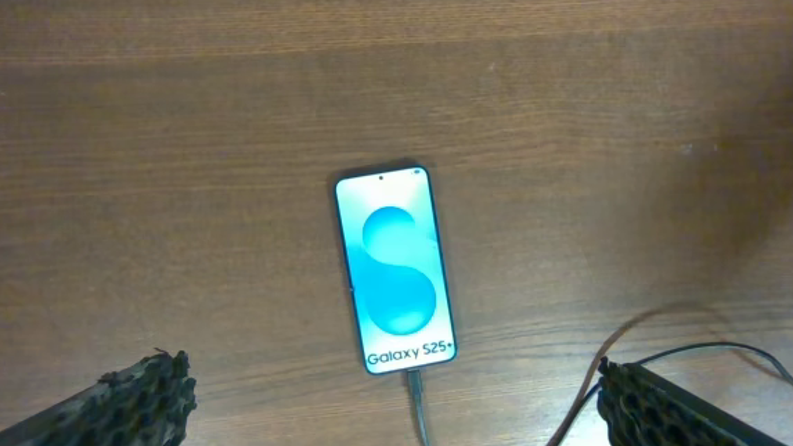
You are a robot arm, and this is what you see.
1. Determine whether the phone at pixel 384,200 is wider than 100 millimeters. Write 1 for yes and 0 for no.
0
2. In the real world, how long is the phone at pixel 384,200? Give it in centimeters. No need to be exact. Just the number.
16
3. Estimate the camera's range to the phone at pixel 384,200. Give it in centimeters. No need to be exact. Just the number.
35
